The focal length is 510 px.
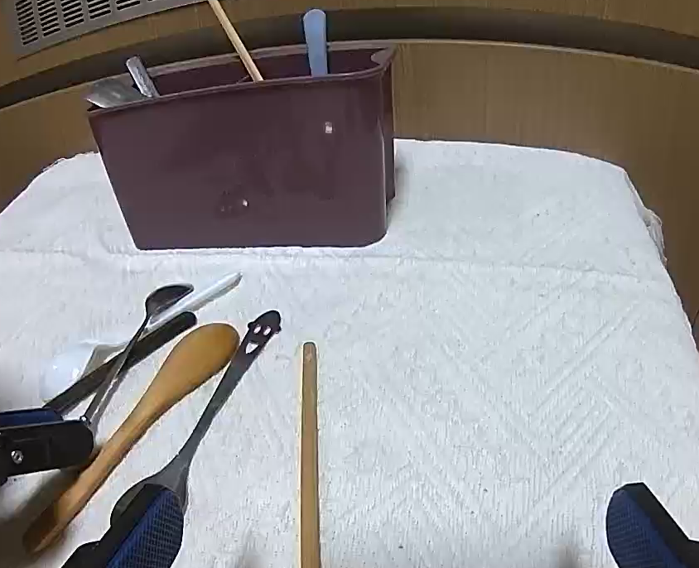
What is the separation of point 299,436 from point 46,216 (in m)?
0.363

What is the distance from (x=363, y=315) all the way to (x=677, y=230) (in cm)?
33.7

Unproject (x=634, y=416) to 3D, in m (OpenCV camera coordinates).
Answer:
(0.118, 0.054, 0.183)

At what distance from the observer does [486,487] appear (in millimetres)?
171

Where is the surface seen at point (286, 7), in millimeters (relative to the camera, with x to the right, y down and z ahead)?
(-57, -235, 384)

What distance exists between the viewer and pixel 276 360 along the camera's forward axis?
0.237 m

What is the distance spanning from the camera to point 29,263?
1.150ft

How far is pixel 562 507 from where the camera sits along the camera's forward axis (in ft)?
0.517

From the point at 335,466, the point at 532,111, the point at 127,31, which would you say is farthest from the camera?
the point at 127,31

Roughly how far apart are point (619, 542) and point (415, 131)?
1.265 feet

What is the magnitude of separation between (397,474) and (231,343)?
10.9cm

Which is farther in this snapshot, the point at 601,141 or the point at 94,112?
the point at 601,141

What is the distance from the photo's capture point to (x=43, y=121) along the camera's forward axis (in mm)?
510

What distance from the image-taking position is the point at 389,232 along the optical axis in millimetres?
316

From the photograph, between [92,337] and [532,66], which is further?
[532,66]

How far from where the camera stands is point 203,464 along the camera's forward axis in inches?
7.58

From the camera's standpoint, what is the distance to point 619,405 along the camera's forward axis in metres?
0.190
